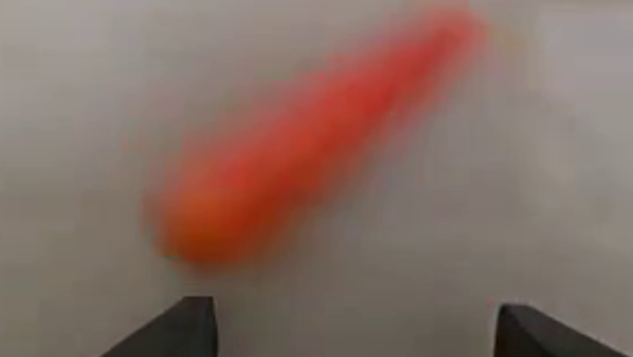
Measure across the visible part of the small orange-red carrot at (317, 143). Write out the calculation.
Physical size ≈ 5.5 cm
Edges: (158, 234), (476, 53)
Size in pixels = √((476 - 158)² + (234 - 53)²) = 366 px
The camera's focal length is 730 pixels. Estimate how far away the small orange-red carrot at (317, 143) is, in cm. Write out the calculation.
Distance = focal length · physical size / size in pixels = 730 · 5.5 / 366 = 11.0 cm
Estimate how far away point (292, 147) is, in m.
0.109
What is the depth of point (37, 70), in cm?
10.5
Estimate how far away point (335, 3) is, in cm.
10.8
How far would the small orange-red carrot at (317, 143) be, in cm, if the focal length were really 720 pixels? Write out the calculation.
Distance = focal length · physical size / size in pixels = 720 · 5.5 / 366 = 10.8 cm
